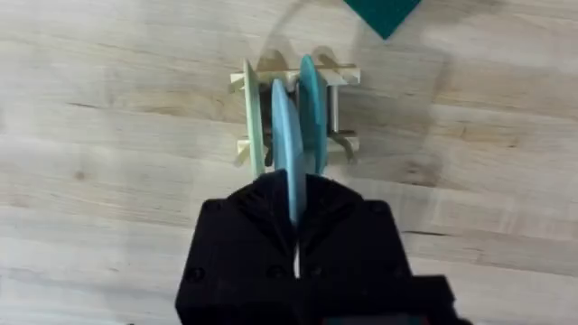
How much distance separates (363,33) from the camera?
1.045 feet

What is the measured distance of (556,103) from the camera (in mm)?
329

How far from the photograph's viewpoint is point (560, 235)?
1.229ft

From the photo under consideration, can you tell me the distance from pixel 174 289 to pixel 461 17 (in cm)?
44.9

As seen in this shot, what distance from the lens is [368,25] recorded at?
1.037 feet

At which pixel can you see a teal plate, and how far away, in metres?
[314,114], 0.231 metres

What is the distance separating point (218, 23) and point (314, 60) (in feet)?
0.332

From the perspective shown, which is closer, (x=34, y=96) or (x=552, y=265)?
(x=34, y=96)

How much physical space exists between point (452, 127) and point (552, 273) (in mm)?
225

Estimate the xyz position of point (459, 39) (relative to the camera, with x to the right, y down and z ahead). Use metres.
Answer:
(0.159, -0.114, 0.316)

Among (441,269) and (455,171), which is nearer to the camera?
(455,171)

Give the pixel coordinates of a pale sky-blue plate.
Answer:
(286,148)

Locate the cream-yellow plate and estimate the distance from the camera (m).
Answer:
[255,135], 0.224 m

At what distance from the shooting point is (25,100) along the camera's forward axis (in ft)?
1.173

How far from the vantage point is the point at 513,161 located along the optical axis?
35.0 cm

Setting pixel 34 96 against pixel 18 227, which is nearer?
pixel 34 96

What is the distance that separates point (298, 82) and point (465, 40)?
16.6 centimetres

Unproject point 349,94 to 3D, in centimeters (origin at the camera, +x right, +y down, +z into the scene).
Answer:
(5.7, -6.5, 33.7)

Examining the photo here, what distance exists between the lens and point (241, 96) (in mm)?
344

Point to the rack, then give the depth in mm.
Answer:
[343, 77], 318 mm

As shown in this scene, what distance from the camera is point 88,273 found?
0.427m
